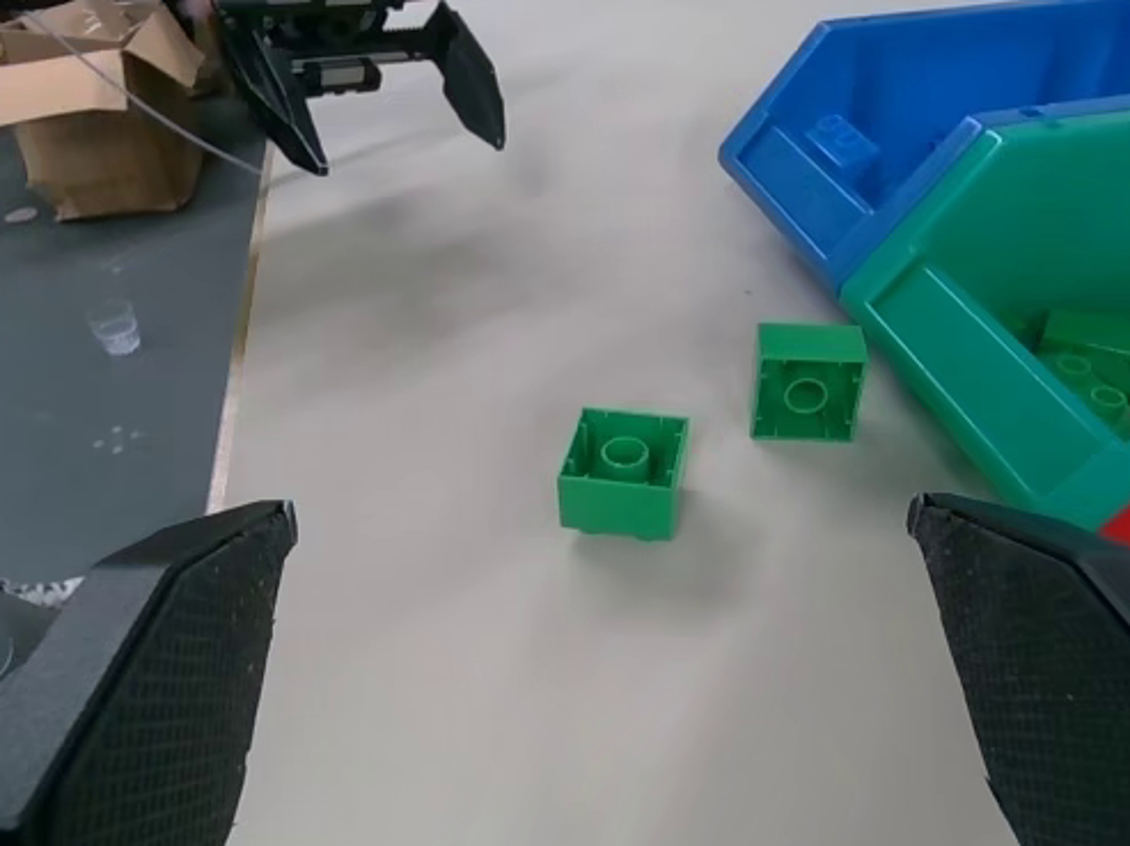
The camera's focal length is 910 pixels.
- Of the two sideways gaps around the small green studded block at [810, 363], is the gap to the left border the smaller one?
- No
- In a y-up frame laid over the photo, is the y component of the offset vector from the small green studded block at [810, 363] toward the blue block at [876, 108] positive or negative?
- Positive
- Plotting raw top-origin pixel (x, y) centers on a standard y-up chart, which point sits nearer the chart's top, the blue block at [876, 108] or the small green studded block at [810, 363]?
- The small green studded block
